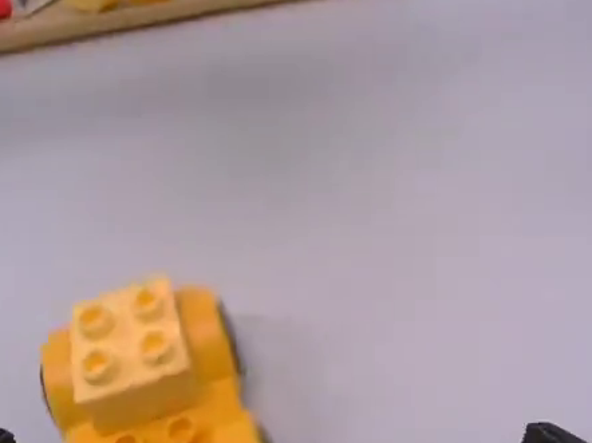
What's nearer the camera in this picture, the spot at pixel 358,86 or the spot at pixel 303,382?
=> The nearer one is the spot at pixel 303,382.
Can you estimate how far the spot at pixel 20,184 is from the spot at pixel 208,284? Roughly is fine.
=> Approximately 5 in.
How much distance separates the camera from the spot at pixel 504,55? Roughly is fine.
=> Around 13 in.
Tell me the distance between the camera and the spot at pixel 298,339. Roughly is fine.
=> About 8 in from the camera.
